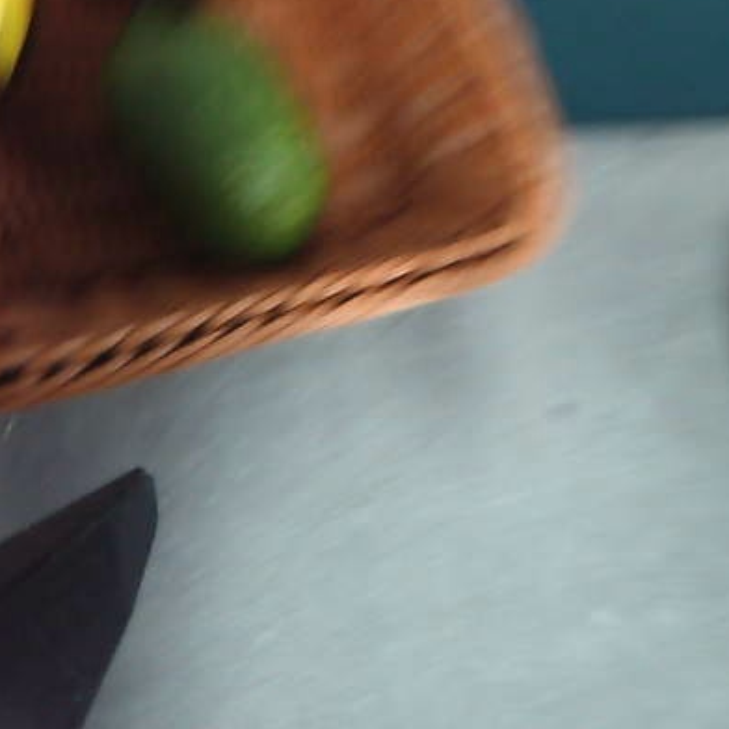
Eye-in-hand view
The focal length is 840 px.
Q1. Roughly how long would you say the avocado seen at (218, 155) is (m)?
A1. About 0.076 metres, I think.

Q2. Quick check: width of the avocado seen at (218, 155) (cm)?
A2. About 4.5 centimetres across.

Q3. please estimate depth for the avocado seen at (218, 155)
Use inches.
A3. Its depth is about 8.9 inches.

